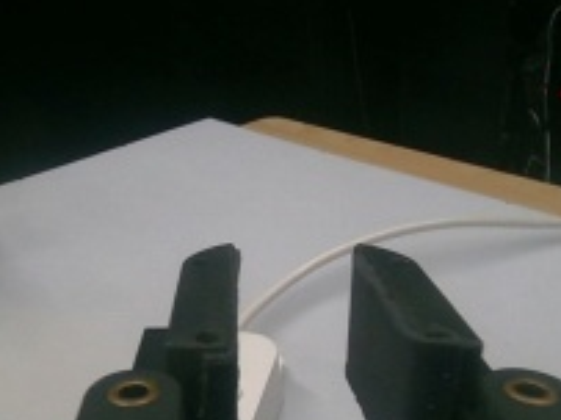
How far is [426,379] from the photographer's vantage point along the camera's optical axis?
75mm

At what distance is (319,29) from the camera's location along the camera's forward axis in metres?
1.620

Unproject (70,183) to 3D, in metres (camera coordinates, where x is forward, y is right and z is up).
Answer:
(0.594, -0.212, 0.027)

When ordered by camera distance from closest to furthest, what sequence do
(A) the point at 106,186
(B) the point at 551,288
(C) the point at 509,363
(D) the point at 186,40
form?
(C) the point at 509,363, (B) the point at 551,288, (A) the point at 106,186, (D) the point at 186,40

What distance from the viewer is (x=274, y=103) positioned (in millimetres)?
1528

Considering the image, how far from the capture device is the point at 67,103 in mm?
1057

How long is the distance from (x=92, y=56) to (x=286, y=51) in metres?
0.575

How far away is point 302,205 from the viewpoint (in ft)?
1.711

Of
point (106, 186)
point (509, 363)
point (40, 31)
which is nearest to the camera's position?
point (509, 363)

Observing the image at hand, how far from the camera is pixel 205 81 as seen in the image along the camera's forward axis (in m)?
1.319

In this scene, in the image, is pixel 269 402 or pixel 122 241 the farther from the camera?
pixel 122 241

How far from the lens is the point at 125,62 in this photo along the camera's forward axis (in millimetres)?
1147

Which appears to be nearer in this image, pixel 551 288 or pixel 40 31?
pixel 551 288

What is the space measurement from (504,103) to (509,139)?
0.271 meters

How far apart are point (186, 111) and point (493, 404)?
4.153 feet

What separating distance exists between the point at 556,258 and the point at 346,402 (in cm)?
20.7

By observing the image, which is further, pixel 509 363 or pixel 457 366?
pixel 509 363

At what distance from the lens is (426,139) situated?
72.49 inches

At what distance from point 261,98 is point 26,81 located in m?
0.620

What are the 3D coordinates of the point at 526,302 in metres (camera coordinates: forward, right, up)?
(0.375, 0.148, -0.057)

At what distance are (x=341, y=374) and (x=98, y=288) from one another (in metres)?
0.184

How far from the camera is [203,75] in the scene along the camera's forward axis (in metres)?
1.309

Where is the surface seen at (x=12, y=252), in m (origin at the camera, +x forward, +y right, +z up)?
(0.460, -0.213, -0.034)
